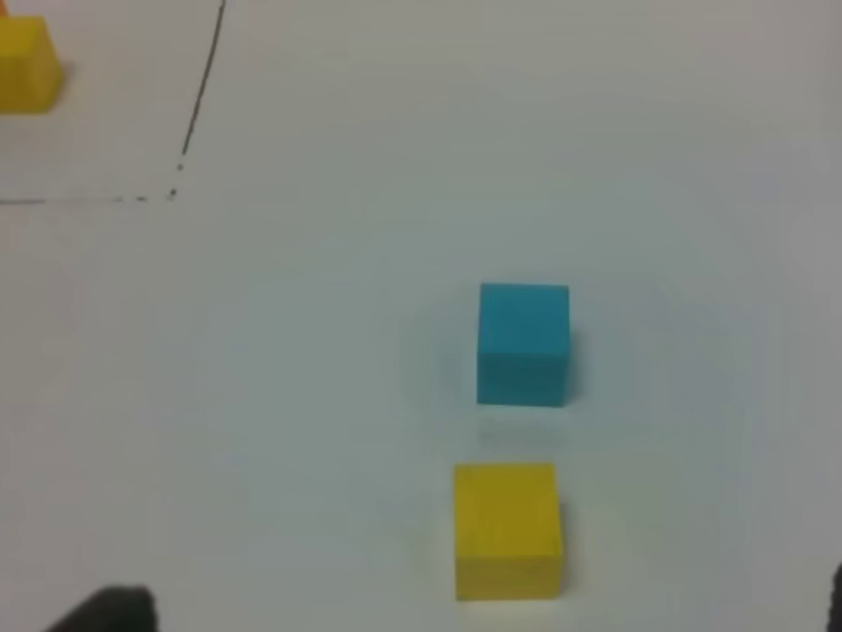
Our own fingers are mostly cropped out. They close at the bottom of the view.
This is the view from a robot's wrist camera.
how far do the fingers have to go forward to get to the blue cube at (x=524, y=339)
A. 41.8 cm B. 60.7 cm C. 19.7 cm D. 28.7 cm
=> D.
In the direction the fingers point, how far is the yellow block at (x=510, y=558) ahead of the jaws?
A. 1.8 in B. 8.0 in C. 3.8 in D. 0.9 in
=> B.
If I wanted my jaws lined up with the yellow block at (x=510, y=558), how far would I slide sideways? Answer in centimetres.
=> 2.0 cm right.
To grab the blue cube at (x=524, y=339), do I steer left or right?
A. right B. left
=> A.
